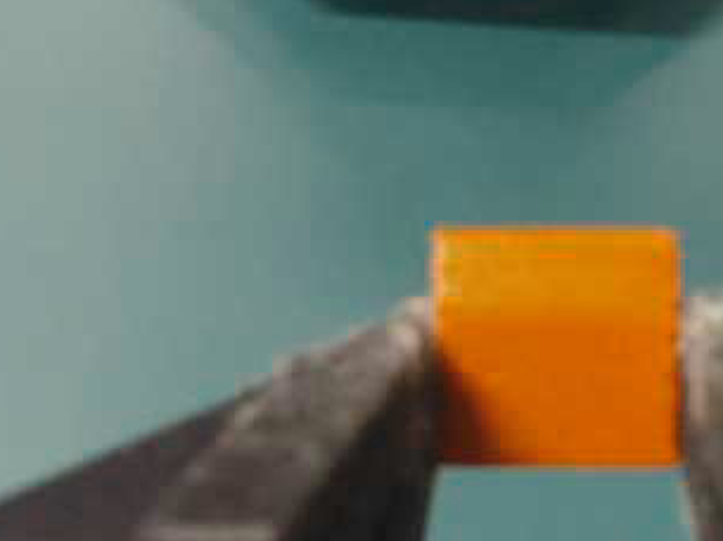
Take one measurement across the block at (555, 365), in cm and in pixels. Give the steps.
True size ≈ 2.4 cm
Opposite edges: (555, 228), (555, 466)
Apparent size = 466 − 228 = 238 px
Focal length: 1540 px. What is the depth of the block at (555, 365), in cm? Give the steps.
Distance = focal length × true size / apparent size = 1540 × 2.4 / 238 = 15.5 cm
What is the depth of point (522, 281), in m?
0.151
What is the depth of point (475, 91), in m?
0.348
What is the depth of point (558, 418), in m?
0.152
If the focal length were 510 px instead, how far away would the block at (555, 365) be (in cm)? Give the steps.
Distance = focal length × true size / apparent size = 510 × 2.4 / 238 = 5.1 cm
